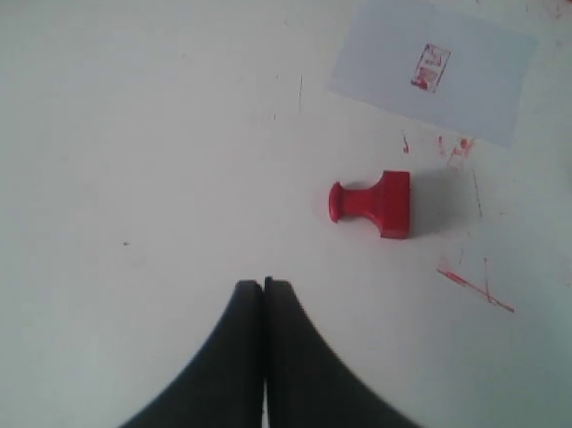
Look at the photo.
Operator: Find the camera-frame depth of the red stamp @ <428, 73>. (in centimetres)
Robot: 37.8 centimetres.
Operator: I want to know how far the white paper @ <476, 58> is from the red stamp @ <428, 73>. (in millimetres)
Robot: 41 millimetres.
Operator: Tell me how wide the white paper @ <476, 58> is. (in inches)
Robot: 5.4 inches.
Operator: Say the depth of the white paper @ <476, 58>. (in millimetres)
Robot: 382 millimetres.
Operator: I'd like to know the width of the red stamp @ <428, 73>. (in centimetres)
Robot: 1.9 centimetres.
